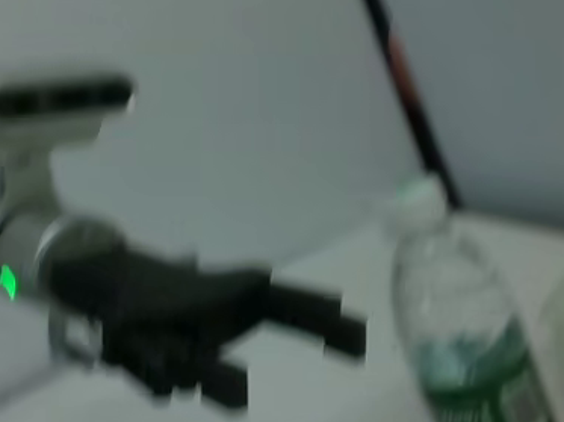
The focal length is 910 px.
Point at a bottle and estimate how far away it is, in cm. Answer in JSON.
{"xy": [460, 325], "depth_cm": 43.5}
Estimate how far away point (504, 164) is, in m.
0.865
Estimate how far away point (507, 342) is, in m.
0.437
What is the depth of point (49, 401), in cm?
83.7
